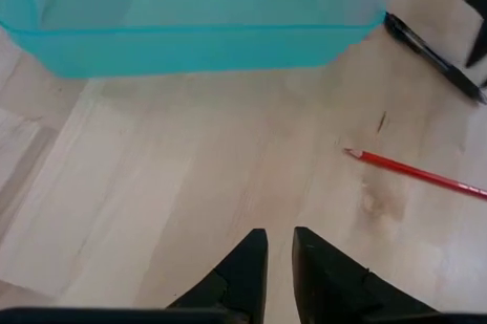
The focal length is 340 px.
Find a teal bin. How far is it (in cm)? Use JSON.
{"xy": [94, 35], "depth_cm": 19.5}
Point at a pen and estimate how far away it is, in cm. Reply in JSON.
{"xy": [398, 29], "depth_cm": 33.4}
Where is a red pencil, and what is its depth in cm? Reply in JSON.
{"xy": [361, 155], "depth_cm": 30.4}
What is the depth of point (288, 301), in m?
0.268
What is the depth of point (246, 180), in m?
0.274
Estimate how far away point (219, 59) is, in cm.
26.0
